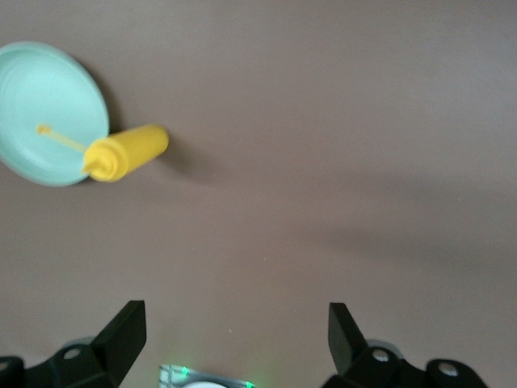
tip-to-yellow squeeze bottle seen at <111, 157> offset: Left 14.3 centimetres, up 8.1 centimetres, forward 17.3 centimetres.
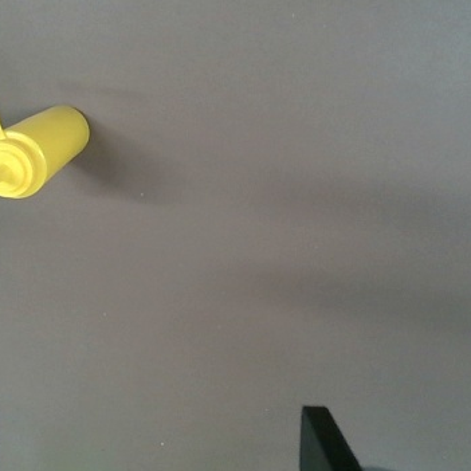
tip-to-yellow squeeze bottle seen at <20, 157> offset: Left 10.0 centimetres, up 8.5 centimetres, forward 20.0 centimetres.
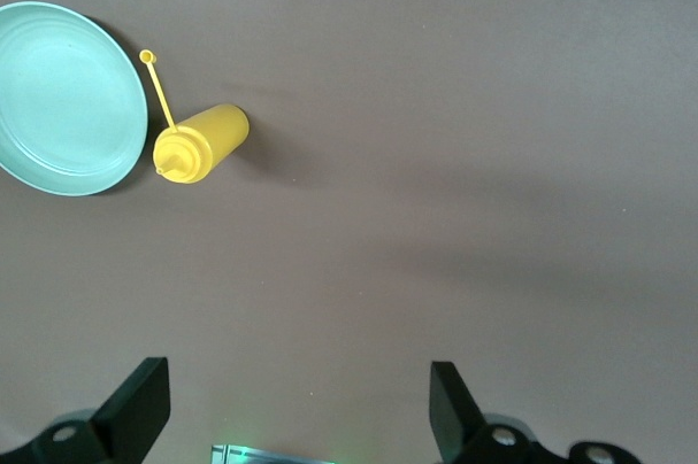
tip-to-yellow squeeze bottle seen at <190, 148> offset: Left 9.7 centimetres, up 8.5 centimetres, forward 18.9 centimetres.
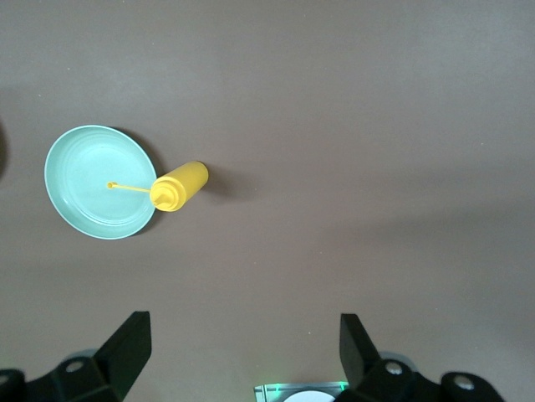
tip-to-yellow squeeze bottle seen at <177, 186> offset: Left 10.4 centimetres, up 5.1 centimetres, forward 25.5 centimetres.
